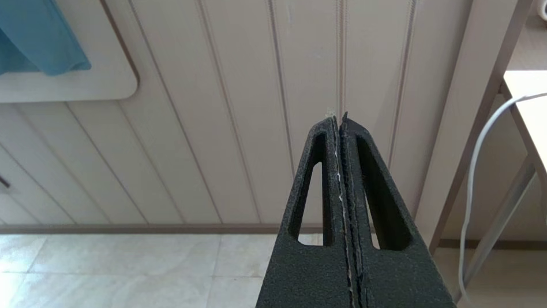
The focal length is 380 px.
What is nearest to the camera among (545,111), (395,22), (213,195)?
(545,111)

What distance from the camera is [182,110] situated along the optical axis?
81.8 cm

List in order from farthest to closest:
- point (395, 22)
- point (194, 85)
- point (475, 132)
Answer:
1. point (194, 85)
2. point (395, 22)
3. point (475, 132)

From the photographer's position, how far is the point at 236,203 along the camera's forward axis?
3.472 ft

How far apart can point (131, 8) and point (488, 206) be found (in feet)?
3.004

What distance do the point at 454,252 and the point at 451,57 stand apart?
1.999 ft

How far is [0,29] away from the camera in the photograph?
0.673 m

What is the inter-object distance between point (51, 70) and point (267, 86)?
39.2 centimetres

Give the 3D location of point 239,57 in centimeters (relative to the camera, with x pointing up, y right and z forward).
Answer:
(18.0, -6.2, 70.6)

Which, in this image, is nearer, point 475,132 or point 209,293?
point 475,132

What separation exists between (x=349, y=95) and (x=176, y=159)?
0.450m

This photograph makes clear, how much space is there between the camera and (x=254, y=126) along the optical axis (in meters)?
0.836

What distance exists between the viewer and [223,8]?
2.089 ft

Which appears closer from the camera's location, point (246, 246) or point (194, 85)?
point (194, 85)

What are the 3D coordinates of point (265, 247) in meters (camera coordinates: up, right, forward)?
(-0.275, -0.019, 1.120)

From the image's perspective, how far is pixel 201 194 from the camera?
103.6cm

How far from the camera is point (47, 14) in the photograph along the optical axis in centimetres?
64.0

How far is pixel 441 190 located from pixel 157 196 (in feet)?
2.391

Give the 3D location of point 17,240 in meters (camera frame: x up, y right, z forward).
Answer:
(-0.271, -0.801, 1.255)

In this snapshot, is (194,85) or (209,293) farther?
(209,293)

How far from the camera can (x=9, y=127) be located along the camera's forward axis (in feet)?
2.956

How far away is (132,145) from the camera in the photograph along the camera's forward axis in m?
0.912

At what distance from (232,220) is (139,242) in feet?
0.956
